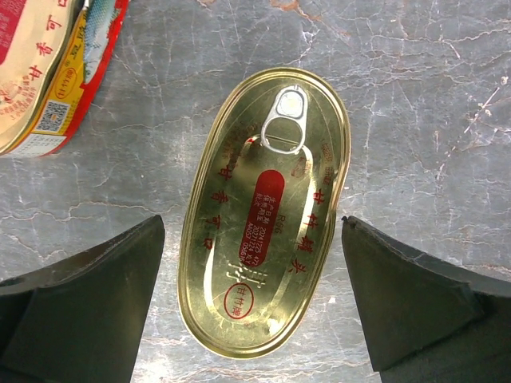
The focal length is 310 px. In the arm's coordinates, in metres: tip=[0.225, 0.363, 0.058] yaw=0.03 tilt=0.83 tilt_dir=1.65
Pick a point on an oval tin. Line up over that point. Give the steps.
Oval tin: at (258, 229)
Going straight down, the gripper lands at: (252, 224)
Error right in the picture ≈ 0.003 m
Error up in the picture ≈ -0.002 m
Picture right, in the arm's axes = (cos(yaw), sin(yaw)) = (cos(0.03), sin(0.03)) = (1.000, 0.030)
Picture up, in the arm's axes = (-sin(yaw), cos(yaw)) = (-0.030, 1.000)
Move = error right × picture right + error up × picture up = 0.003 × (1.000, 0.030) + (-0.002) × (-0.030, 1.000) = (0.003, -0.002) m
Target = tip + move = (0.225, 0.363) + (0.003, -0.002) = (0.228, 0.361) m
Length of the move = √(0.003² + (-0.002)²) = 0.004 m
Already lined up (within 0.02 m)? 0.004 < 0.02, so yes
